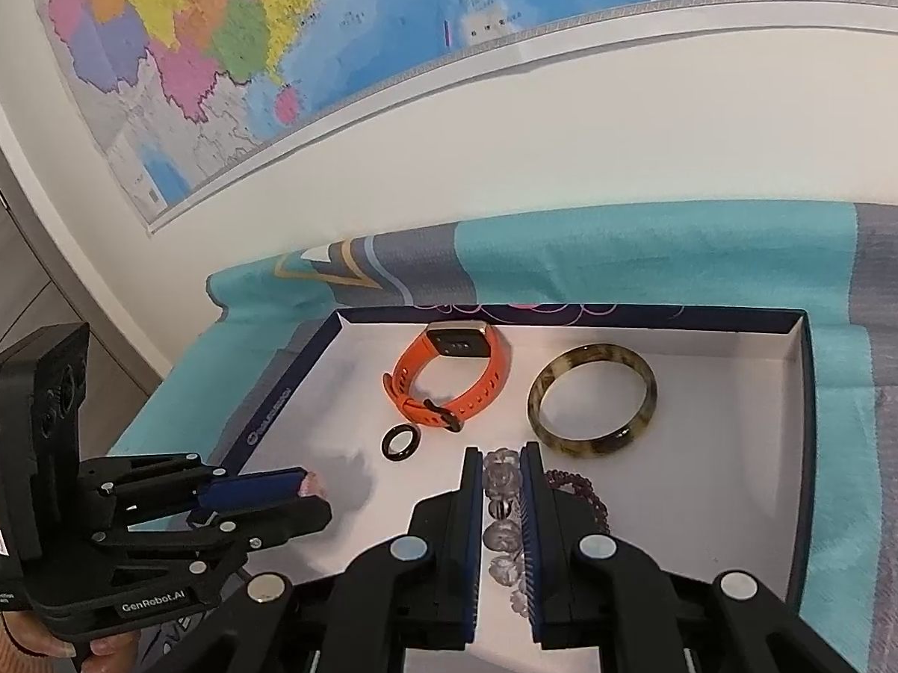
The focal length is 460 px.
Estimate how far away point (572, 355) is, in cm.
23.0
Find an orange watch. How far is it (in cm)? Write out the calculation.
Position in the image: (454, 338)
Edges: (407, 419), (494, 327)
Size in pixels = √((494 − 407)² + (419 − 327)²) = 127 px
Actual size ≈ 6.7 cm
Distance from the camera = focal length × actual size ÷ size in pixels = 460 × 6.7 ÷ 127 = 24.3 cm
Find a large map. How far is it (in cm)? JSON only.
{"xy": [246, 1], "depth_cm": 23.0}
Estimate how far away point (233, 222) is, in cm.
45.6
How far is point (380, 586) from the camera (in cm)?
6.3
